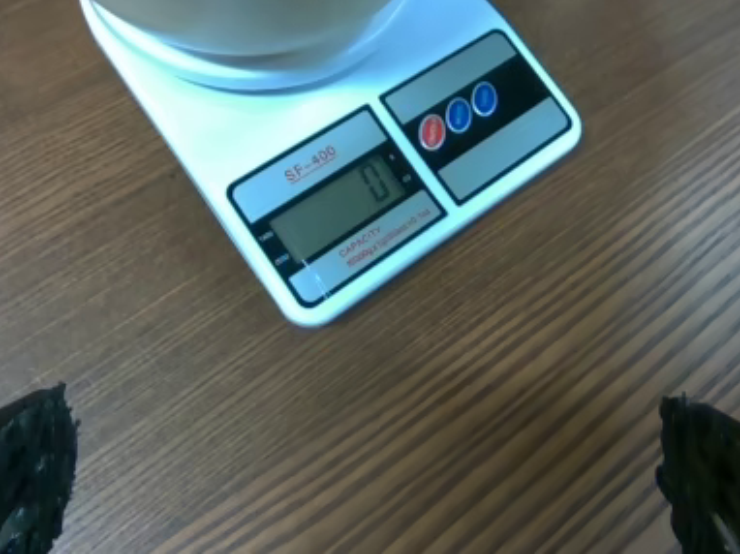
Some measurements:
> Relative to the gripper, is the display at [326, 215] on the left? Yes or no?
yes
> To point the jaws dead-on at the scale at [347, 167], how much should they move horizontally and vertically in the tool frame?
Move the gripper 13mm to the left and 22mm down.
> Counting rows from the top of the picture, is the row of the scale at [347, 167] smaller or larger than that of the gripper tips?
The row number is smaller for the scale at [347, 167].
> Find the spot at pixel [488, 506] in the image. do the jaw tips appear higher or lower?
The jaw tips are higher in the image.
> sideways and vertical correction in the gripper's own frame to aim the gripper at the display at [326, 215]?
Shift 21mm to the left and 36mm down.
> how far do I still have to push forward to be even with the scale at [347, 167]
Roughly 157mm ahead of the tips.
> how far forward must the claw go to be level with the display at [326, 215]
Close to 143mm.
